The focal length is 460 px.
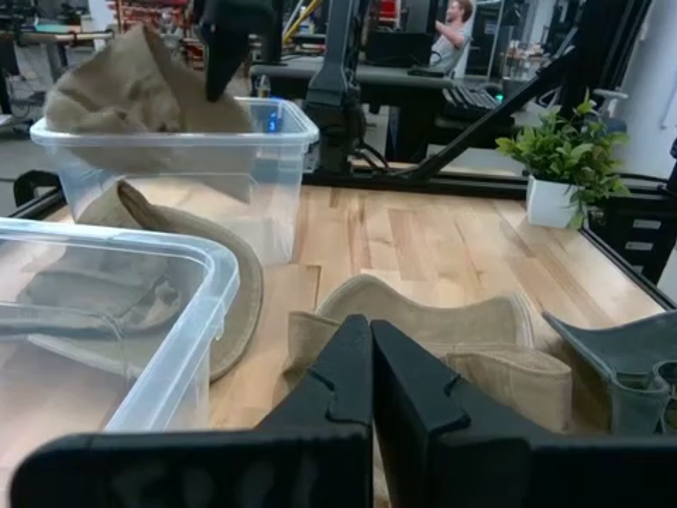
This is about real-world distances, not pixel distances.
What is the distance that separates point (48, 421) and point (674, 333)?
0.495 metres

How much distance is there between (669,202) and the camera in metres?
0.744

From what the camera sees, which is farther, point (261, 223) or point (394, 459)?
point (261, 223)

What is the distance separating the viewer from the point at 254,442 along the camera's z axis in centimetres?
3.5

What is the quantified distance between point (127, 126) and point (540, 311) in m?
0.430

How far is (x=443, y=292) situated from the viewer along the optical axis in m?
0.491

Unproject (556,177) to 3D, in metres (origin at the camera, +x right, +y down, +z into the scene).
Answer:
(0.307, -0.109, 0.647)

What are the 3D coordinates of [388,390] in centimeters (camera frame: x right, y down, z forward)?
(0.9, 2.4, 8.1)

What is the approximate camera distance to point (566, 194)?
640 millimetres

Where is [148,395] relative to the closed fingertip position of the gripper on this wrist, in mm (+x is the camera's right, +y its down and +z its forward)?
(-71, 26, 38)

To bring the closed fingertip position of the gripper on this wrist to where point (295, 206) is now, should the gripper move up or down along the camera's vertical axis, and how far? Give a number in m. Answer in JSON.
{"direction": "up", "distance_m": 0.070}

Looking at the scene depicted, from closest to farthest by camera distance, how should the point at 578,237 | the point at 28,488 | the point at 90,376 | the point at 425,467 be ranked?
1. the point at 28,488
2. the point at 425,467
3. the point at 90,376
4. the point at 578,237

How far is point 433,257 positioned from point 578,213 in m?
0.247

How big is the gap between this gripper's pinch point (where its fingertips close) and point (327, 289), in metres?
0.368

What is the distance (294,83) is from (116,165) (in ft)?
2.348

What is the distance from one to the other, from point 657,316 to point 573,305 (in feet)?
0.269

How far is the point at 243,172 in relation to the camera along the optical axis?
43.5cm

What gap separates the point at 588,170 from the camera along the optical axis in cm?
62.7

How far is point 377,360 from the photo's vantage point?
0.279 feet

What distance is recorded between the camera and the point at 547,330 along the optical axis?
43.6 cm

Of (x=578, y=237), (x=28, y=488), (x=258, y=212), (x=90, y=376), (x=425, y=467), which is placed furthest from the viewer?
(x=578, y=237)

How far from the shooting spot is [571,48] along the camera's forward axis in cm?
69.7

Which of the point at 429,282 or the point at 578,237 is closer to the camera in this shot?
the point at 429,282

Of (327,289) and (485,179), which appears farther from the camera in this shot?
(485,179)

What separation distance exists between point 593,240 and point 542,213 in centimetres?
7.7

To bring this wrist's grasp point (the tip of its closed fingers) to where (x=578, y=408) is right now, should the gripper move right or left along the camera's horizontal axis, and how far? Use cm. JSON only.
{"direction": "right", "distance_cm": 17.5}

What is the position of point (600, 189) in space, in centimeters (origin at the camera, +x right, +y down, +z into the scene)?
(35.9, -8.8, 62.9)
